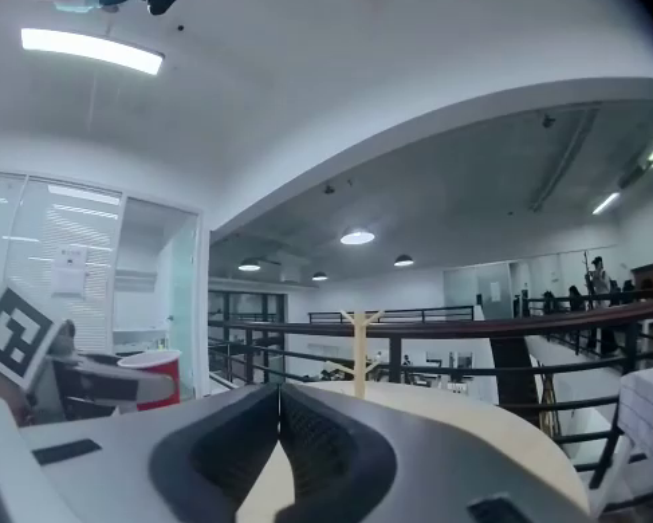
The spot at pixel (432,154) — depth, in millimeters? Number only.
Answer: 2874
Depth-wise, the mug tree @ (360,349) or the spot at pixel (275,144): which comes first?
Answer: mug tree @ (360,349)
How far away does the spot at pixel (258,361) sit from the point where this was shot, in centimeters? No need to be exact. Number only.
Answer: 580
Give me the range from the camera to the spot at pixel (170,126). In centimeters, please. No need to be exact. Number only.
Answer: 179
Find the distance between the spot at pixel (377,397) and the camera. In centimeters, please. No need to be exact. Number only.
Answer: 66
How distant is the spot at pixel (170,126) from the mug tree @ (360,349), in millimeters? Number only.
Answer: 3001
